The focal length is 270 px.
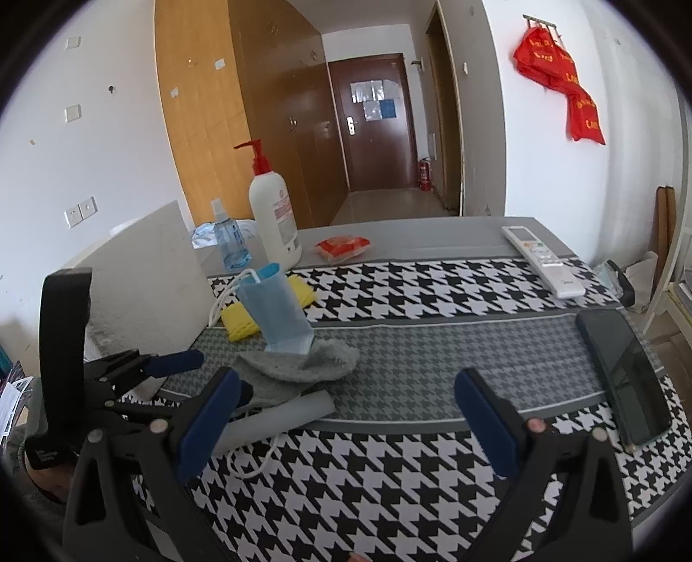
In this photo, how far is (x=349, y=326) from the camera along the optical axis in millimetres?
270

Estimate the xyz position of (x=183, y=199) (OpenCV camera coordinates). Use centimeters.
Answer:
(-105.8, -61.8, 139.9)

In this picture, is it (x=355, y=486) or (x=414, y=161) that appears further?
(x=414, y=161)

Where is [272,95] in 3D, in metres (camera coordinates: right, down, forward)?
(-0.494, -1.322, 1.343)

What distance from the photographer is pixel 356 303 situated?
29.9 cm

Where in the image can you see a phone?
(623,376)

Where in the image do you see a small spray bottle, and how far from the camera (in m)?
[227, 238], 0.404 m

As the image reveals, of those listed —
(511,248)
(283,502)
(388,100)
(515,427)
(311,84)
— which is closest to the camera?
(515,427)

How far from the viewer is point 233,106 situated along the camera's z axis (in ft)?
3.486

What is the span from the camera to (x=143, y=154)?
3.317ft

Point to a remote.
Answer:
(543, 260)

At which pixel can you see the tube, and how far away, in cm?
[277,419], 17.8 cm

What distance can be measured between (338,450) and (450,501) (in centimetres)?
8.5

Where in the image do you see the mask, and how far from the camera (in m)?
[277,311], 0.216 m

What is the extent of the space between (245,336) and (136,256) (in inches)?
5.95

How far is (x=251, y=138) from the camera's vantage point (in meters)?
1.185

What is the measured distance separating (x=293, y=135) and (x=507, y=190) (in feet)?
5.045

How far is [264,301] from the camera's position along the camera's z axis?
202 mm

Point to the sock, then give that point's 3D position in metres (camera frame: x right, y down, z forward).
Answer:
(299, 368), at (-0.037, 0.057, 0.197)

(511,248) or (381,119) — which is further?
(381,119)

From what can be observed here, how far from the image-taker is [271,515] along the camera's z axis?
12.3 cm

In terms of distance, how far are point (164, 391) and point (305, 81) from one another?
2772 mm

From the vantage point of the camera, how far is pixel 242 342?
274 mm
